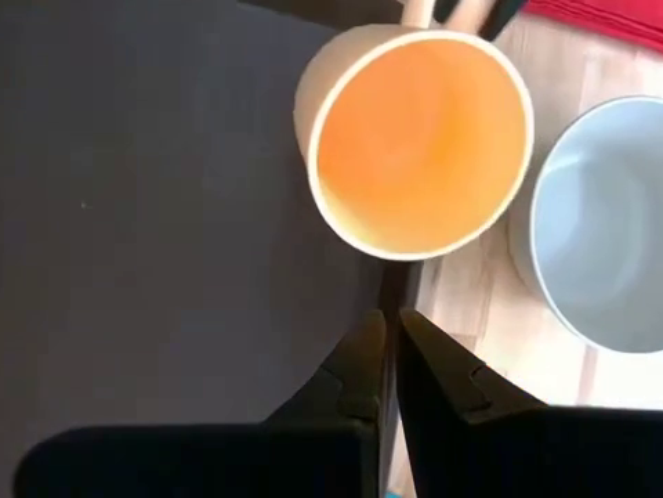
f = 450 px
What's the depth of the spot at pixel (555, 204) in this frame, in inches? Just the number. 13.5
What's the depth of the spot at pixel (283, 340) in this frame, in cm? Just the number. 30.3
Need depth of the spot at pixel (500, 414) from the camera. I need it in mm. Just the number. 57
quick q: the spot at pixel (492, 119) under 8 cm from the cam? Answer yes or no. no
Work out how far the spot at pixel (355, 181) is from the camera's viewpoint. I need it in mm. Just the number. 211
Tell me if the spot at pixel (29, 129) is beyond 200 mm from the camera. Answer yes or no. yes
